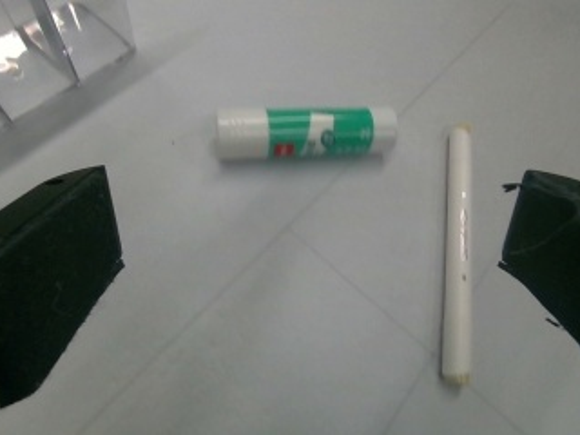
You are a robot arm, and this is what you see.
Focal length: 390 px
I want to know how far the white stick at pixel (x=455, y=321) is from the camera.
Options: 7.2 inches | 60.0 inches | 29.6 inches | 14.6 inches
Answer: 7.2 inches
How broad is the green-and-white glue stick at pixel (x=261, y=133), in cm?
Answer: 2.4 centimetres
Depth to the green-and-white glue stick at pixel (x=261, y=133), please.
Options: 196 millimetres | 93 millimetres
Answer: 196 millimetres
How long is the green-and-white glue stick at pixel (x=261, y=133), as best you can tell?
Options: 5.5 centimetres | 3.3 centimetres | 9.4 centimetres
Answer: 9.4 centimetres
